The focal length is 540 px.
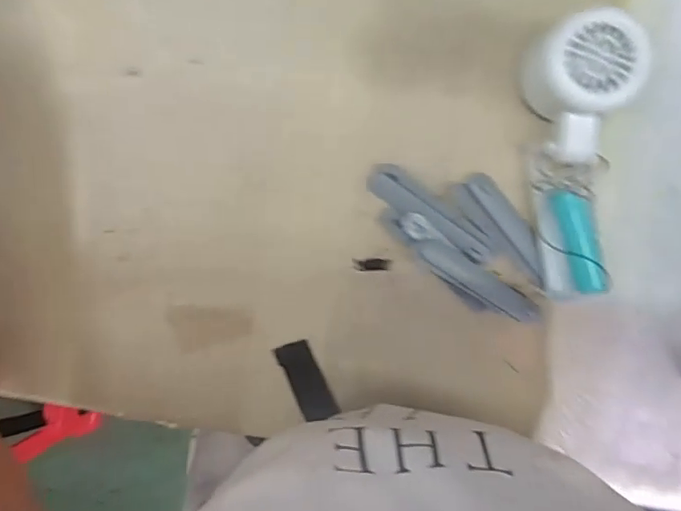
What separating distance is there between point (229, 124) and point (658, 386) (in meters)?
0.346

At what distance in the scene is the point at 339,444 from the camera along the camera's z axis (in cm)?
26.4

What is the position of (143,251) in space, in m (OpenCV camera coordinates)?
(-0.136, -0.003, 0.371)

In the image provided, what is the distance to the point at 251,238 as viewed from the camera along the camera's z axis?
1.218ft

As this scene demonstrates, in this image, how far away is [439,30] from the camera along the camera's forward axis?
347 mm

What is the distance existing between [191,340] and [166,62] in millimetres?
187

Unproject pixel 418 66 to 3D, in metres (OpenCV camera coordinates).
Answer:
(0.050, -0.122, 0.355)

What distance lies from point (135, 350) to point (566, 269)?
0.297 m

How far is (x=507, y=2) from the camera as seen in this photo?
0.334 metres

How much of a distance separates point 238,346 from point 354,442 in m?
0.141

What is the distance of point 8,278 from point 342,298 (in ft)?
0.758

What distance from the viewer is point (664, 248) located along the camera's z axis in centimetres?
36.3

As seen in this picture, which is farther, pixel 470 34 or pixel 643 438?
pixel 643 438

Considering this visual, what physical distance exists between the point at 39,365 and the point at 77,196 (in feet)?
0.402

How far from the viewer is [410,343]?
37.9 cm

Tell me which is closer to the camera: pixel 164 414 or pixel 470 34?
pixel 470 34

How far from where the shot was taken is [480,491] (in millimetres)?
241

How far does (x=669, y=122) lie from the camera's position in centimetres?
35.4

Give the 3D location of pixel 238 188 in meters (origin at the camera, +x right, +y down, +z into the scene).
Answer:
(-0.069, -0.045, 0.367)

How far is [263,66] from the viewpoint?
0.356 m
